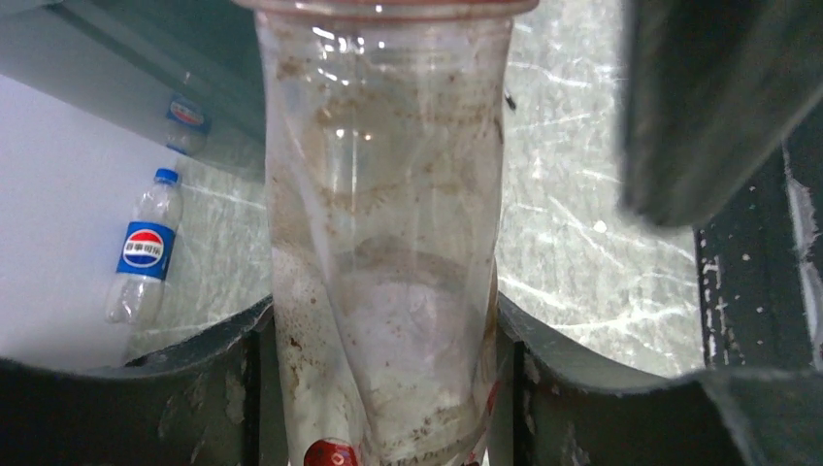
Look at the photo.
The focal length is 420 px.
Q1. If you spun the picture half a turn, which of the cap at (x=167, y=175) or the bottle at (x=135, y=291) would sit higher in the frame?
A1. The bottle

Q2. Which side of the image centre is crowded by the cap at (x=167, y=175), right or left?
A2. Left

